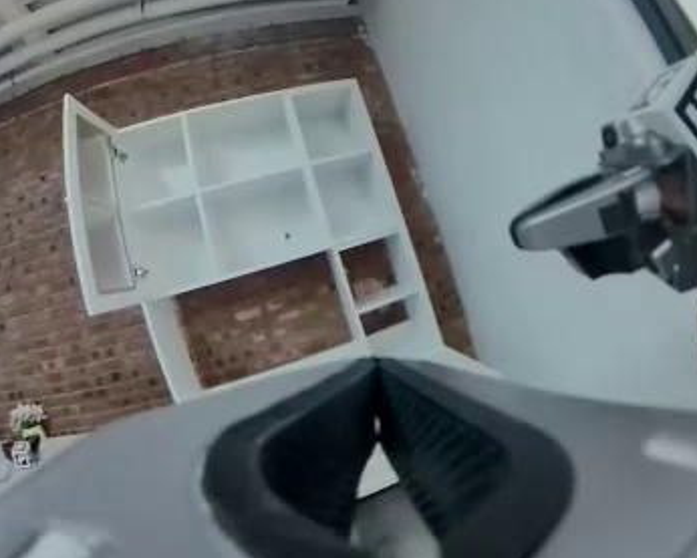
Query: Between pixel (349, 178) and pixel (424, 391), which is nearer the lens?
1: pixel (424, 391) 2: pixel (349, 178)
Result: 1: pixel (424, 391)
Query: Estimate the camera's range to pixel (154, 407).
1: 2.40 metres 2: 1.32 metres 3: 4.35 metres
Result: 2: 1.32 metres
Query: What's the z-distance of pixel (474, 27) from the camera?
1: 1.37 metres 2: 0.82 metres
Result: 2: 0.82 metres
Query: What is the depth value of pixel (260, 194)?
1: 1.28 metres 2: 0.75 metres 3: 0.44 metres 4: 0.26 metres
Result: 1: 1.28 metres
